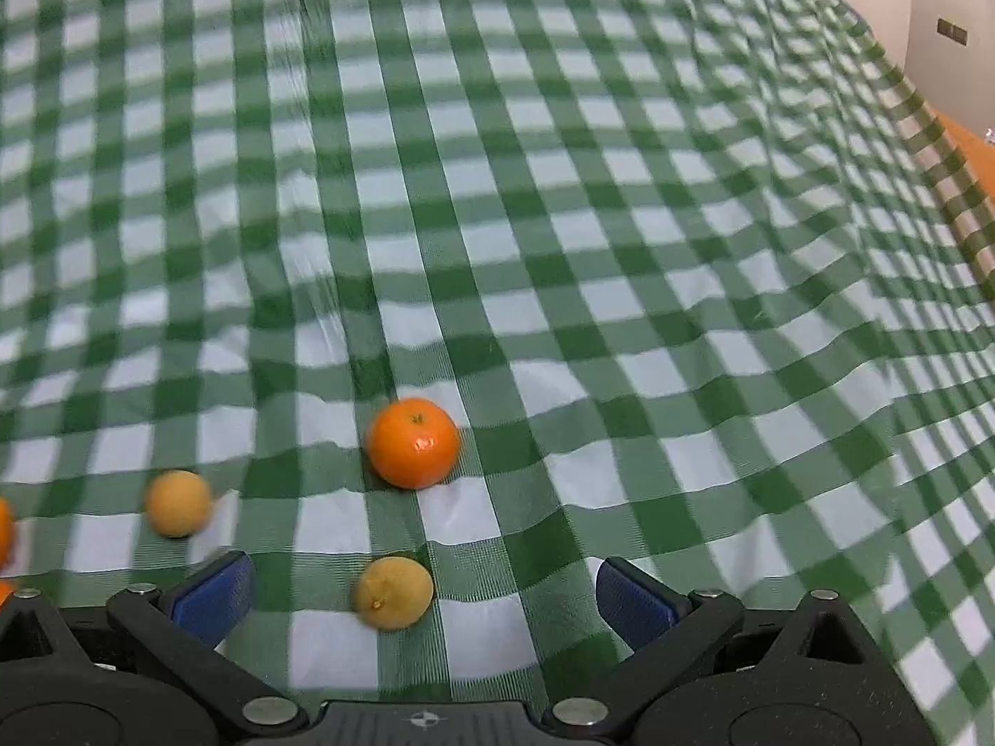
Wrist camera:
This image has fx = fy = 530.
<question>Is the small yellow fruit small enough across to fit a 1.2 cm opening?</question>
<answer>no</answer>
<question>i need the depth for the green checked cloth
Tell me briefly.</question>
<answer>31.9 cm or so.</answer>
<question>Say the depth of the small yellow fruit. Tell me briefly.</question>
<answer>17.4 cm, roughly.</answer>
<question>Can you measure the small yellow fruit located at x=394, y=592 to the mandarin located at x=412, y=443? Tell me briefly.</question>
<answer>6.2 cm</answer>
